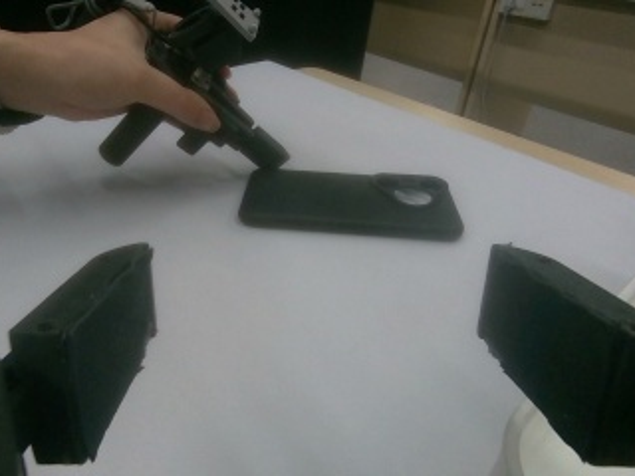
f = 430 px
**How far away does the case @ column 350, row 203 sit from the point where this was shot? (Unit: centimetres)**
34

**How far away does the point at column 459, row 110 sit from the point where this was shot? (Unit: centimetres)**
181

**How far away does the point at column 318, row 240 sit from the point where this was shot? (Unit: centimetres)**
31

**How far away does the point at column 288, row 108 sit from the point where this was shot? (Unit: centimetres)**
51

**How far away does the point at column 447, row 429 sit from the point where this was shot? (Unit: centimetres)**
20

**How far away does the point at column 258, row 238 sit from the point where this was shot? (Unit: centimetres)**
31

